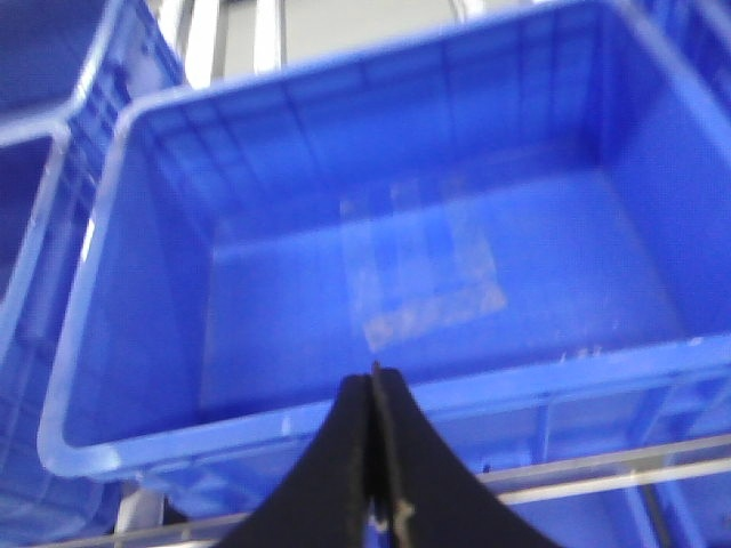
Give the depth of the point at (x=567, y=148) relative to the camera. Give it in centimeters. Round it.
56
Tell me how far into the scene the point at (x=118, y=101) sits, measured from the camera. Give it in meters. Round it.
0.59
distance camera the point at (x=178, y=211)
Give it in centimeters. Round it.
53
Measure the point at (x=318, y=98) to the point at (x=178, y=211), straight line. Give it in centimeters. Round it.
17
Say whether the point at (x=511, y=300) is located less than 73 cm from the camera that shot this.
Yes
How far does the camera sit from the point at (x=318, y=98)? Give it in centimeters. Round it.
50
